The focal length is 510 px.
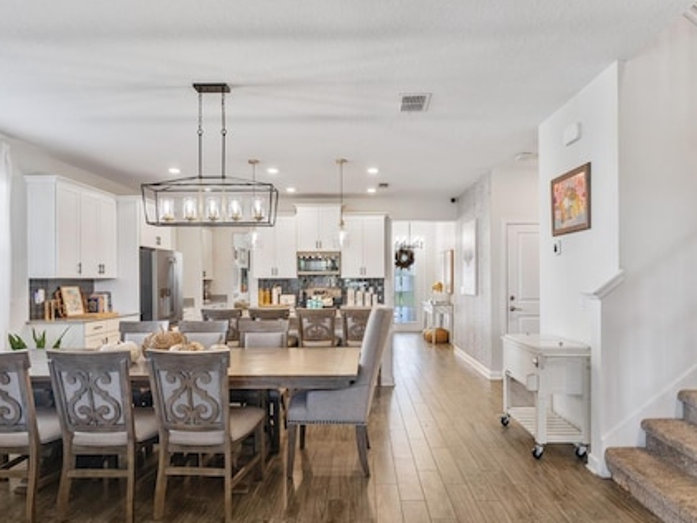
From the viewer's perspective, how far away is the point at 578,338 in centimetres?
386

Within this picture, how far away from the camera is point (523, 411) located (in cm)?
426

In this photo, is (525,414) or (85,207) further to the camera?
(85,207)

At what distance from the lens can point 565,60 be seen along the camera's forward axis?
334 cm

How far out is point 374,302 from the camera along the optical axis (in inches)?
328

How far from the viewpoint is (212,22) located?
9.51 ft

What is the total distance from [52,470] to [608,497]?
11.8 ft

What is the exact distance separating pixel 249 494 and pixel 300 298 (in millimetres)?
5564

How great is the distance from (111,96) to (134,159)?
2.19 metres

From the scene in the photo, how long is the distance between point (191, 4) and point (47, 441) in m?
2.53

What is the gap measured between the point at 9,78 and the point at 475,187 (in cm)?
581

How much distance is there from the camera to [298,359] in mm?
3577

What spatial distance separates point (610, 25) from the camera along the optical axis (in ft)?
9.49

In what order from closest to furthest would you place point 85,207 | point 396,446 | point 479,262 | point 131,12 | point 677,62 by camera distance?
point 131,12 < point 677,62 < point 396,446 < point 85,207 < point 479,262

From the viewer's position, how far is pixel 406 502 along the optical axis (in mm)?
2951

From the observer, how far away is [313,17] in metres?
2.83

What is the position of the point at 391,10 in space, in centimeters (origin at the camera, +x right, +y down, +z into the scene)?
(24, -134, 276)

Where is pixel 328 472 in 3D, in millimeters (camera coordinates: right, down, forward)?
(-132, 1459, 3442)

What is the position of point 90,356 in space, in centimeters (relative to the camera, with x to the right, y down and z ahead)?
(-138, 51, 274)

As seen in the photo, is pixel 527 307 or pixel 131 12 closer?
pixel 131 12

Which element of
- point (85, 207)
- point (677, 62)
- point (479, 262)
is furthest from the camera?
point (479, 262)

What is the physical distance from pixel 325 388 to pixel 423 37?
7.21 ft

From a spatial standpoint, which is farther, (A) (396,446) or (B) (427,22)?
(A) (396,446)
